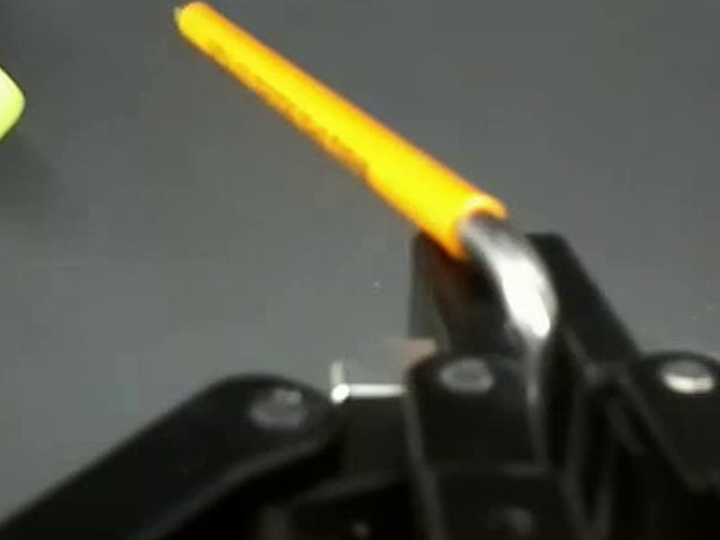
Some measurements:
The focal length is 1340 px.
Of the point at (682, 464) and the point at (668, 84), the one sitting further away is the point at (668, 84).
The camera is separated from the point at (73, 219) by 40.0 centimeters.
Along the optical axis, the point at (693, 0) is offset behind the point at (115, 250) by 6.1 centimeters.
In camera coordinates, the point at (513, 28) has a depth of 44.4 centimeters.
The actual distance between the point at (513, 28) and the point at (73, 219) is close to 15.8 centimeters.
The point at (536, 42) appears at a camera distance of 44.7 centimeters.
